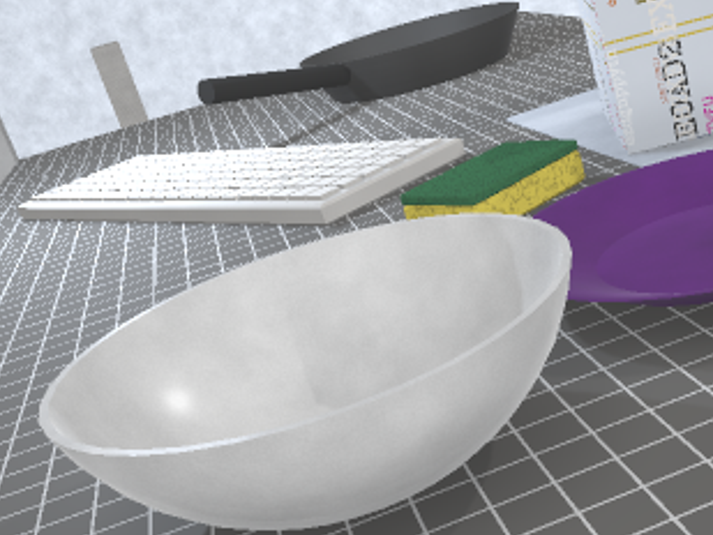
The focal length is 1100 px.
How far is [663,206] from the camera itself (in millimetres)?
508

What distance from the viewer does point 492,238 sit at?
0.402 m

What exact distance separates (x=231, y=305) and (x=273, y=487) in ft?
0.493

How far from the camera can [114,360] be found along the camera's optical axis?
399 millimetres

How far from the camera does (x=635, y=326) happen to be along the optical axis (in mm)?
406

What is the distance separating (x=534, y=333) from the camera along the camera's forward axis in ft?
1.001

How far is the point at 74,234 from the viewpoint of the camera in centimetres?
90.2

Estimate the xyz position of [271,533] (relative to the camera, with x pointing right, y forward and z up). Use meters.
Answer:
(-0.026, 0.346, -0.083)

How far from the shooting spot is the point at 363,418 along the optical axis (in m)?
0.279

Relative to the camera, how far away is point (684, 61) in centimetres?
61.5

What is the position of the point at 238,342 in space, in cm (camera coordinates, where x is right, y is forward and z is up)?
(-4.4, 42.9, -2.9)

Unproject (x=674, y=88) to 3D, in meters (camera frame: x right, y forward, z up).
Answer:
(0.184, 0.620, 0.104)

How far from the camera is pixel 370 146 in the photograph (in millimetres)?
803
